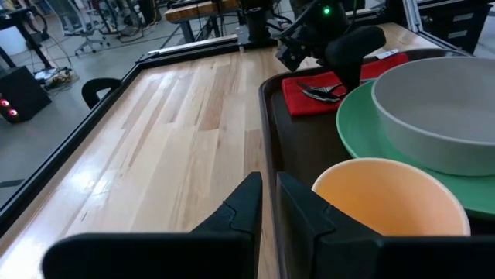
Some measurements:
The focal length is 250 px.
Determine the vertical component, in the gripper camera image, of the pale orange round cup's offset from the gripper's pointing line. Report lengths in centimetres. Answer: 4.4 down
Is the pale orange round cup beyond where the jaws end up after a 3 centimetres advance along their pointing direction? Yes or no? Answer: Yes.
In this picture, the pale orange round cup is left of the gripper or right? Answer: right
